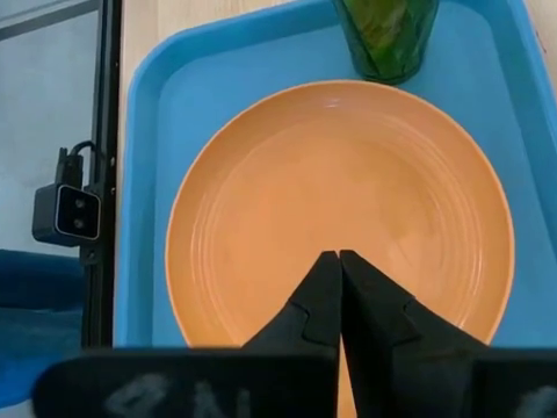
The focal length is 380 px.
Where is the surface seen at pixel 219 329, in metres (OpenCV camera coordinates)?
(-0.044, 0.092, 0.292)

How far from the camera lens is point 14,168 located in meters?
1.700

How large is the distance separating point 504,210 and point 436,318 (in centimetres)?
21.6

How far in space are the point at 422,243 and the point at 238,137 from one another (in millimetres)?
176

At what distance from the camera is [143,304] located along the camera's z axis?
32.8 cm

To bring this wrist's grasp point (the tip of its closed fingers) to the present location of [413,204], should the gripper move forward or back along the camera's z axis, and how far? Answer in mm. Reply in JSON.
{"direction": "forward", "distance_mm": 169}

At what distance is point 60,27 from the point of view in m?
1.847

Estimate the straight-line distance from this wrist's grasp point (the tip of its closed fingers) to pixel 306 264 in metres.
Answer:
0.188

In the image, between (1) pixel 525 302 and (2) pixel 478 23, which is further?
(2) pixel 478 23

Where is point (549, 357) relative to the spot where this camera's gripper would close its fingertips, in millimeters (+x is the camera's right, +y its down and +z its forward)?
(7, -5, -75)

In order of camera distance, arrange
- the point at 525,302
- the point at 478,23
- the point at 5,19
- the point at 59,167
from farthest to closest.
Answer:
the point at 5,19 → the point at 59,167 → the point at 478,23 → the point at 525,302

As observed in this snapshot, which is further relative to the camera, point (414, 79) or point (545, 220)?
point (414, 79)

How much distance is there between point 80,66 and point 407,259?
6.176ft

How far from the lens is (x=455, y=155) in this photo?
26.3cm

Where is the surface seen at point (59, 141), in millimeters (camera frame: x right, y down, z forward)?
(-925, -288, 1656)

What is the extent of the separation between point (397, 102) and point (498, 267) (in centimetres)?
14.2

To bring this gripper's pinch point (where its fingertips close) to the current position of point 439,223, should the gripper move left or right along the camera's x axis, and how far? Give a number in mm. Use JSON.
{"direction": "right", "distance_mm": 97}

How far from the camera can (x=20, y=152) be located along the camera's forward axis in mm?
1713

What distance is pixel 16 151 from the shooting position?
5.653 ft

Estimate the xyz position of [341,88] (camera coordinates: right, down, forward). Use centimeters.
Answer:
(5.3, -9.9, 30.9)

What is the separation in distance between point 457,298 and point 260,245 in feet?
0.503

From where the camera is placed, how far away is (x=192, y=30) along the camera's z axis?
37.8 centimetres

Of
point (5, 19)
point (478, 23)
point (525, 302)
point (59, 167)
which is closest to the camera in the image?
point (525, 302)

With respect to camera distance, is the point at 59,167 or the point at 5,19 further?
the point at 5,19

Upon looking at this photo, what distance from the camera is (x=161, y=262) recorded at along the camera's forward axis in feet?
1.126

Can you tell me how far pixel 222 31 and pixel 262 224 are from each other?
0.198 m

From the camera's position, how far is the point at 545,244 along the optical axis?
25.0 centimetres
